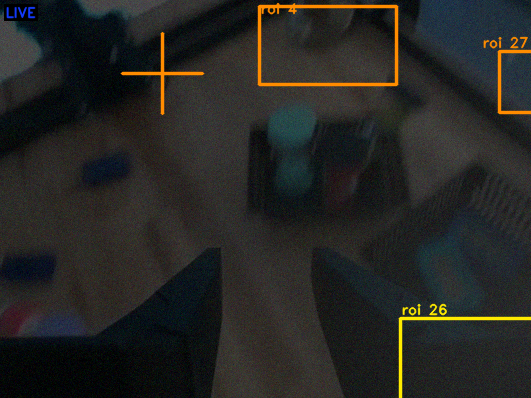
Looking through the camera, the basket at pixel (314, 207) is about 38.5 cm away.
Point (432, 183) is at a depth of 40.0 cm.
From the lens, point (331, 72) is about 49.2 cm away.
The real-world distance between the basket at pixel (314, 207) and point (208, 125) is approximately 19.0 cm.
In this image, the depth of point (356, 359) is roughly 7.8 cm.
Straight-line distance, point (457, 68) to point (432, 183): 15.8 cm.
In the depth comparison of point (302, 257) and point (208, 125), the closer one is point (302, 257).
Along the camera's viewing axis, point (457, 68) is 44.8 cm out.
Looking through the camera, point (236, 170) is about 43.7 cm away.
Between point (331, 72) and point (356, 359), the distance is 46.8 cm.
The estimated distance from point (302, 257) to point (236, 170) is 13.4 cm.
